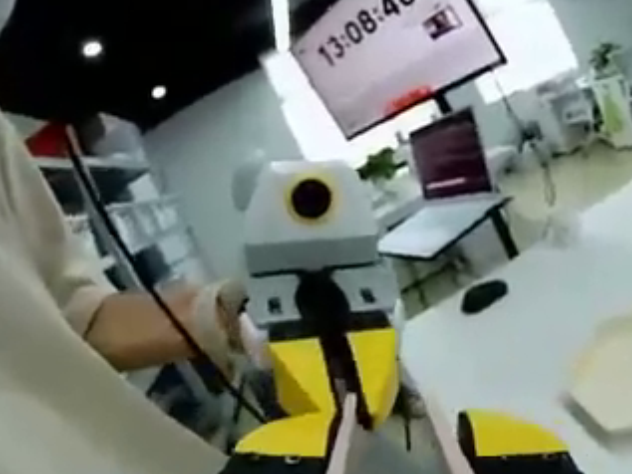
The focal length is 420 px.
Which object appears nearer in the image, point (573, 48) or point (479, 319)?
point (479, 319)

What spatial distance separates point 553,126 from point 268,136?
3289 millimetres

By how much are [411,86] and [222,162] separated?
3.976 m

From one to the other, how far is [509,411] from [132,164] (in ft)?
10.023

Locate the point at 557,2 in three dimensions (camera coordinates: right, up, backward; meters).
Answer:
(3.064, 3.152, -4.296)

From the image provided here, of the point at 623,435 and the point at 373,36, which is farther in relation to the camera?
the point at 373,36

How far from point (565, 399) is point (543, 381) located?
54 mm

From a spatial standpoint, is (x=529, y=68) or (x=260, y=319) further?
(x=529, y=68)

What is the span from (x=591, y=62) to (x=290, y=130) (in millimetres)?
3384

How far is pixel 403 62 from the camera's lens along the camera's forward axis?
0.946 m

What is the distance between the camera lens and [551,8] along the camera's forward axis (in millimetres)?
4317

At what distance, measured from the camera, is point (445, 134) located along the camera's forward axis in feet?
3.495

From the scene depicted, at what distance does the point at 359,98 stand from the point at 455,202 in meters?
0.395

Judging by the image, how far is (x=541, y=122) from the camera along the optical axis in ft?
14.458

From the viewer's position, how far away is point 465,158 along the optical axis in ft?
3.336

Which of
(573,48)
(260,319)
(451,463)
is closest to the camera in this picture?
(451,463)

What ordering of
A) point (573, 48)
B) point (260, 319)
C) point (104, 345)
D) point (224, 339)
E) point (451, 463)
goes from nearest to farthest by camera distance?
point (451, 463)
point (260, 319)
point (224, 339)
point (104, 345)
point (573, 48)

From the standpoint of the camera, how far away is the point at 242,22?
3815mm

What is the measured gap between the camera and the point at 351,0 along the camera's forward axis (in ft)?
3.066

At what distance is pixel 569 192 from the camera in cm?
316.0

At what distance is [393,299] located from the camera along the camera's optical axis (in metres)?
0.206

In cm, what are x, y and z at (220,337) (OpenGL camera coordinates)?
(-7.5, -7.6, -31.1)

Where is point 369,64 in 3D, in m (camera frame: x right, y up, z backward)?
(0.127, 0.445, -1.022)
